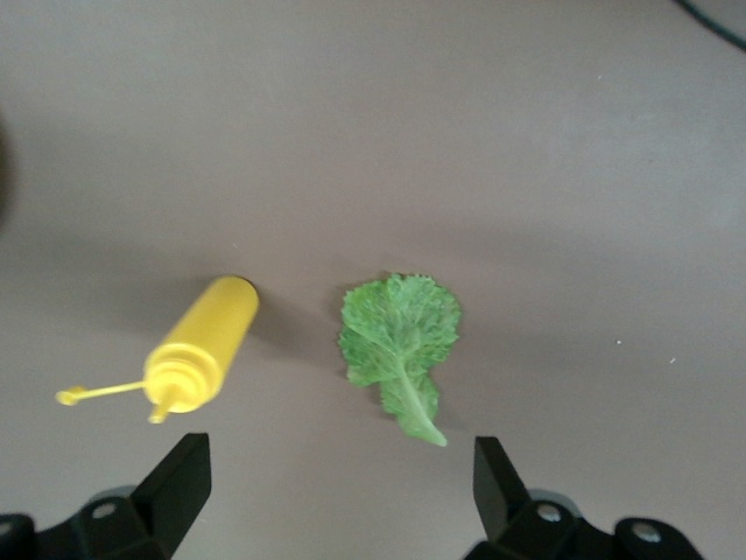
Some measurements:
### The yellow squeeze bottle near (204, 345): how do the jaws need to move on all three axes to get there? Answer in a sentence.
Travel 9.7 cm to the left, 0.4 cm up and 12.6 cm forward.

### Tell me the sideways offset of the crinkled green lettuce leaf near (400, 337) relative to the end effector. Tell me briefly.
3.5 cm to the right, approximately.

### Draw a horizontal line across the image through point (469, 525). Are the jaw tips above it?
Yes.

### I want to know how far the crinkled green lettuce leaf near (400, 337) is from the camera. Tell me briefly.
Close to 41.0 cm.

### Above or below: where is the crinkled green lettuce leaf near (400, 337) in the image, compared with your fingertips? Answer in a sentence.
The crinkled green lettuce leaf near (400, 337) appears above the fingertips in the image.

